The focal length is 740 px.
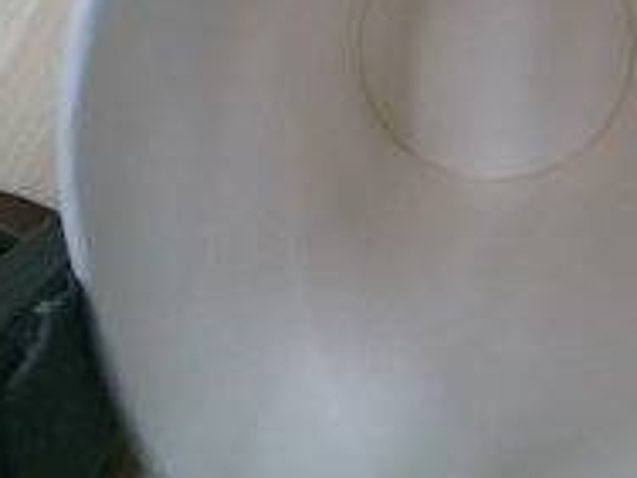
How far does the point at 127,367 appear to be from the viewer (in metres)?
0.08

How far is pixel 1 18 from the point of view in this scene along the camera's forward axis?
0.22 meters

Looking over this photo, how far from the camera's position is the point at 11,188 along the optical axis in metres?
0.21

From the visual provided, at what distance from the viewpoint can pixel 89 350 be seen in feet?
0.26

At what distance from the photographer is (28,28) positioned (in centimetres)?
22.1

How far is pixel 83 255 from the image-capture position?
0.08 meters

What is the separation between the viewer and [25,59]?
8.63 inches
